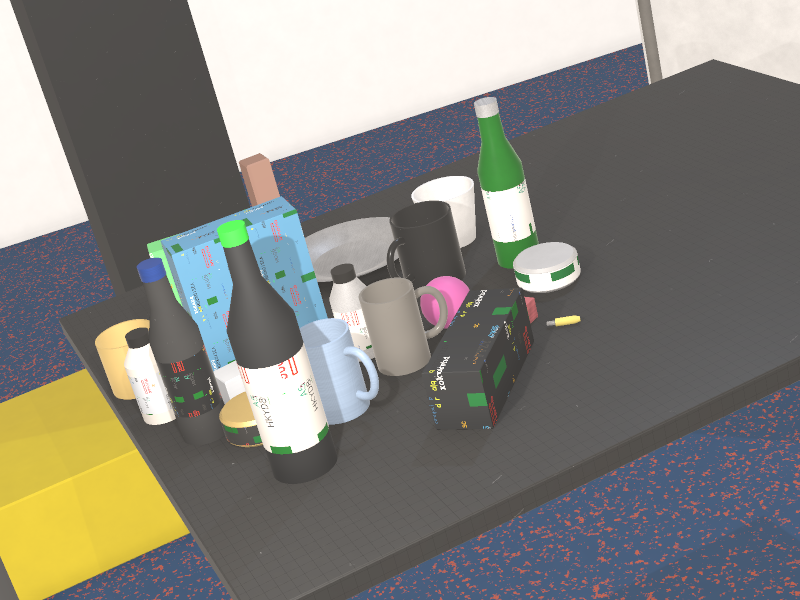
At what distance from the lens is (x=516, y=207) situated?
1.928 m

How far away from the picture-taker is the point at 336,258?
212.6 cm

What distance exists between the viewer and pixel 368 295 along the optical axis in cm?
178.5

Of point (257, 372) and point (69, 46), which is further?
point (69, 46)

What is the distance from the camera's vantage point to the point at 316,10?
5.049m

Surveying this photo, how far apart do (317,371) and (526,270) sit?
1.141ft

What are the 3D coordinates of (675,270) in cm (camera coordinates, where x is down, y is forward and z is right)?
(-3.8, 185.2, 35.1)

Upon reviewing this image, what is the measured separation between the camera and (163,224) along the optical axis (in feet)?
9.992

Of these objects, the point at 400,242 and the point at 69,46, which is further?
the point at 69,46

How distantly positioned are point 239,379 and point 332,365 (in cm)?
16.4

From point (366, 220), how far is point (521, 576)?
0.913 m

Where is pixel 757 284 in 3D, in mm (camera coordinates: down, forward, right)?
(-19, 1769, 436)

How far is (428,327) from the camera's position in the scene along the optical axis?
1872mm

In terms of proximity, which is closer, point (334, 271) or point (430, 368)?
point (430, 368)

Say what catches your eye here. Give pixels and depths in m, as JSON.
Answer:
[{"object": "mug", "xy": [338, 369], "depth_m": 1.678}]

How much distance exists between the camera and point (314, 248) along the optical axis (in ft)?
7.092

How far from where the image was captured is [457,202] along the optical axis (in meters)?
2.027

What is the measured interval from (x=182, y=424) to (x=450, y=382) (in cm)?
34.6
